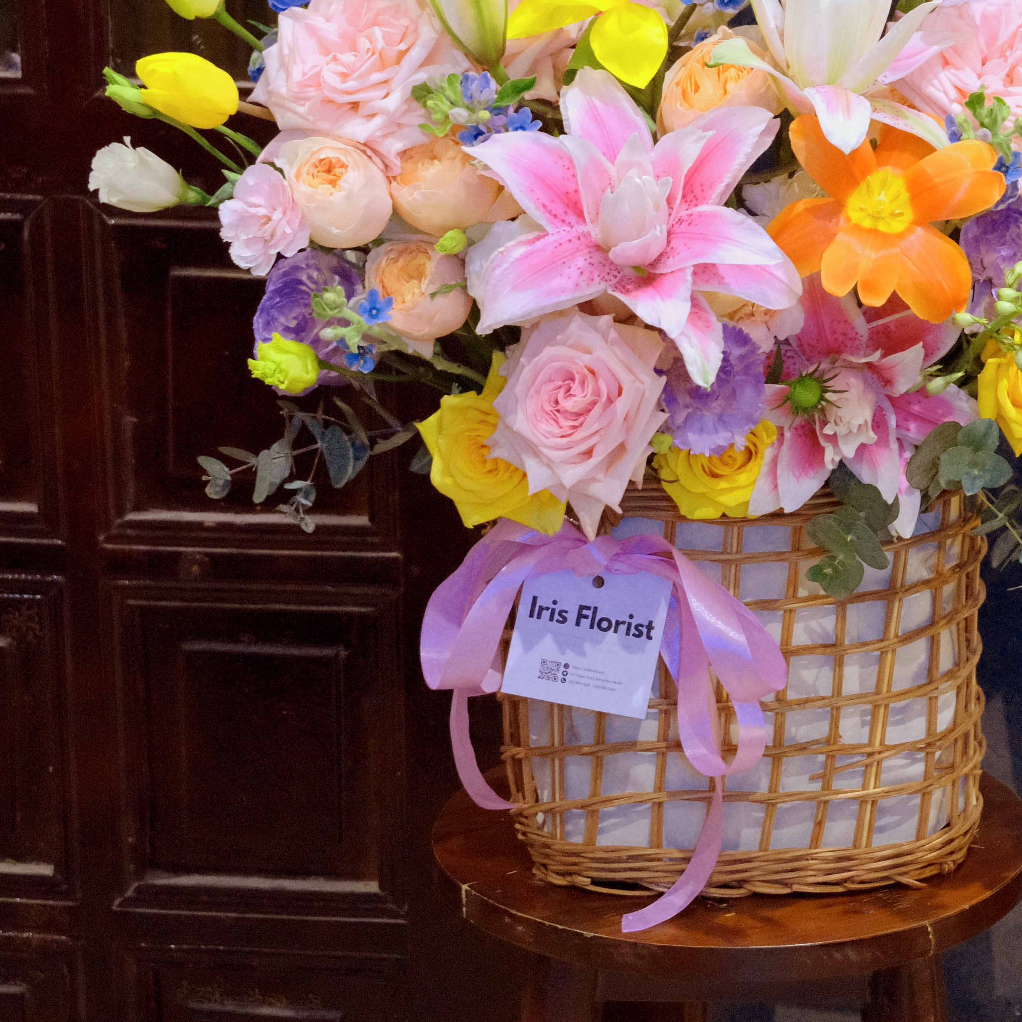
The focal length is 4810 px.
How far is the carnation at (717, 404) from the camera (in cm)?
254.0
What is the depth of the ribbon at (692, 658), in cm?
250.4
